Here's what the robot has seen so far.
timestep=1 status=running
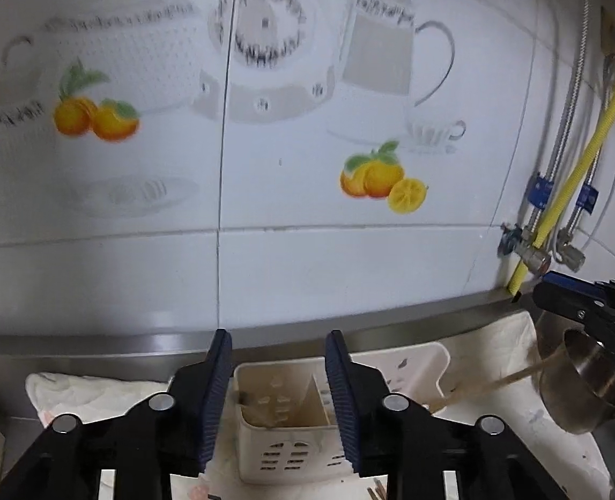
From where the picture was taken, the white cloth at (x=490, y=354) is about 45.9 cm away.
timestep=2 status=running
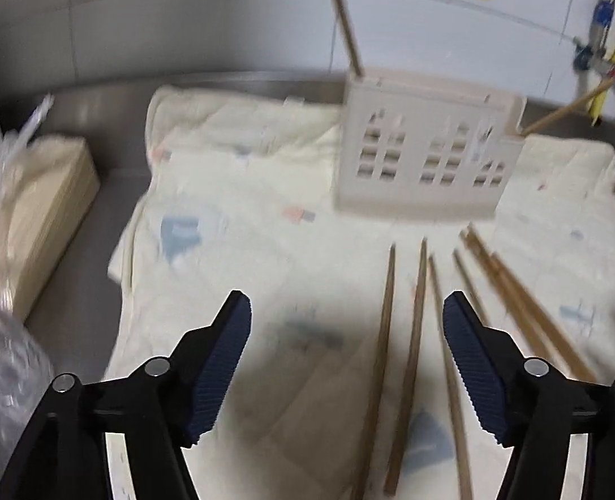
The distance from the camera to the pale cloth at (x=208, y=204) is 34.2 cm.
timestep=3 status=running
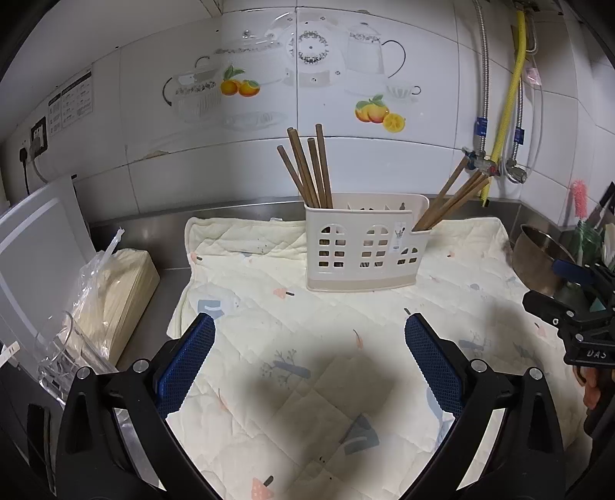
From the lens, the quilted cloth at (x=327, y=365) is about 26.2 cm away.
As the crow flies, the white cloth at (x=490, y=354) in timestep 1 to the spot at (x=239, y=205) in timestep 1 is 45.7 cm.
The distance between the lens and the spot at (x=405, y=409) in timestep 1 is 7.6 cm.
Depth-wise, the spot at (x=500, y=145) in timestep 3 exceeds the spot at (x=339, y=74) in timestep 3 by 6.2 cm.
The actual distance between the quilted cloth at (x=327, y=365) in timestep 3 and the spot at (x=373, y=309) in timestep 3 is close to 12.2 cm.
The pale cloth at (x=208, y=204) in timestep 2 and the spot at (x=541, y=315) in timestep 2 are 33.8 cm apart.
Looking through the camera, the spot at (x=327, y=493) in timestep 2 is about 17.3 cm away.
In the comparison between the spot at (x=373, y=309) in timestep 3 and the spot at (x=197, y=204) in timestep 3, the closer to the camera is the spot at (x=373, y=309) in timestep 3.
